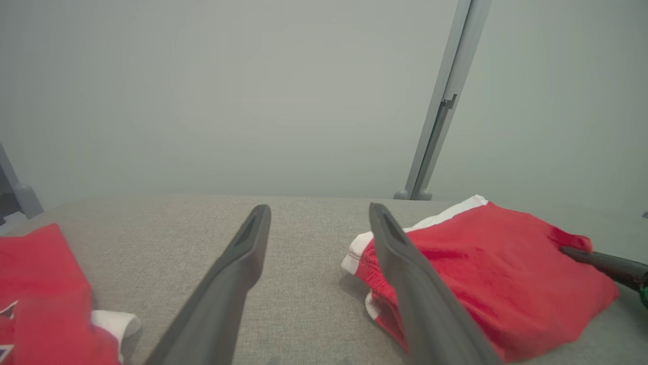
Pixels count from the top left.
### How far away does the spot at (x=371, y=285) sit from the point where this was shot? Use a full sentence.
From where the picture was taken, the spot at (x=371, y=285) is about 19 cm away.

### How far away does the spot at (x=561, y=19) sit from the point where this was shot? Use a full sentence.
From where the picture was taken, the spot at (x=561, y=19) is about 52 cm away.

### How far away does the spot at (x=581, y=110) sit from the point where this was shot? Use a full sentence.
From where the picture was taken, the spot at (x=581, y=110) is about 63 cm away.

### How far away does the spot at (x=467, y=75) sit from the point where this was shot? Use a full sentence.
From where the picture was taken, the spot at (x=467, y=75) is about 57 cm away.

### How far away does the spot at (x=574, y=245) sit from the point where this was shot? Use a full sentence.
From where the picture was taken, the spot at (x=574, y=245) is about 29 cm away.

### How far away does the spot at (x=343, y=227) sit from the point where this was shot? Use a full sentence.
From where the picture was taken, the spot at (x=343, y=227) is about 31 cm away.

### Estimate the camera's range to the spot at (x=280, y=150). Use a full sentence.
Measured from the camera, the spot at (x=280, y=150) is 60 cm away.

